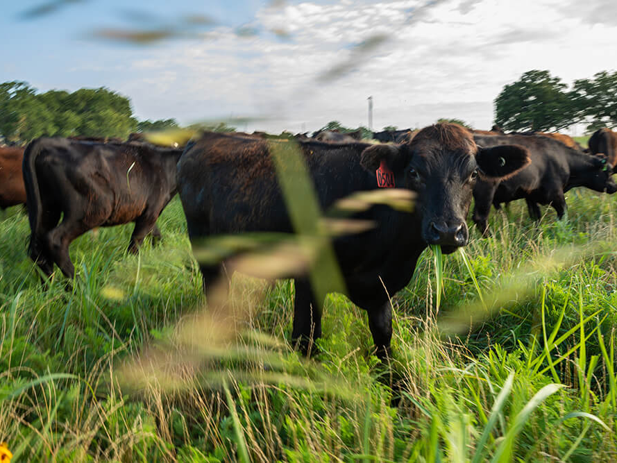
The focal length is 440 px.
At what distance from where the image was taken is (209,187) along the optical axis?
12.4ft

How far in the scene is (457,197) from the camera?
101 inches

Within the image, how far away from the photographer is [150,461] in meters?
2.06

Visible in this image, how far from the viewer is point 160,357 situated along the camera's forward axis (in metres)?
2.96

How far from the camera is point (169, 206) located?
9103 mm

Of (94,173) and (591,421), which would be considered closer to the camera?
(591,421)

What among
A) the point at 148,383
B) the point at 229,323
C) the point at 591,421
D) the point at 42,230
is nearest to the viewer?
the point at 591,421

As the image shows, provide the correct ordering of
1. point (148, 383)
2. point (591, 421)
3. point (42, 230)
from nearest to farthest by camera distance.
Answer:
point (591, 421) < point (148, 383) < point (42, 230)

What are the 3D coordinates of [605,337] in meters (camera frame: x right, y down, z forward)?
(2.12, 0.75, 3.06)

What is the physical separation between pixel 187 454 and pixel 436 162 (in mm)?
2079

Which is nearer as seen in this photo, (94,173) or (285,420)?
(285,420)

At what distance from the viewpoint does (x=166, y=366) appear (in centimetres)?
281

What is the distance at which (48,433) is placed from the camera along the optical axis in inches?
83.4

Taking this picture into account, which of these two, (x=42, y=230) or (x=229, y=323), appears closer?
(x=229, y=323)

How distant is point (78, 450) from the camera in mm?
1903

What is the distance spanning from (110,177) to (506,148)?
4.64m

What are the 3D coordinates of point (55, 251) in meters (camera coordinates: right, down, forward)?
(-2.79, 0.22, 4.96)

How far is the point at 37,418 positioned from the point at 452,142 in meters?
2.89

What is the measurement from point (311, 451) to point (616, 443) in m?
1.29

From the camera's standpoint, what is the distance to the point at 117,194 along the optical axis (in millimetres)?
5617

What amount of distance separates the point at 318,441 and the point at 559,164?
327 inches

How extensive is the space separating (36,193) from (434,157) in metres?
4.38

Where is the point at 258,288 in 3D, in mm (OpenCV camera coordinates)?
(-473, 541, 4206)
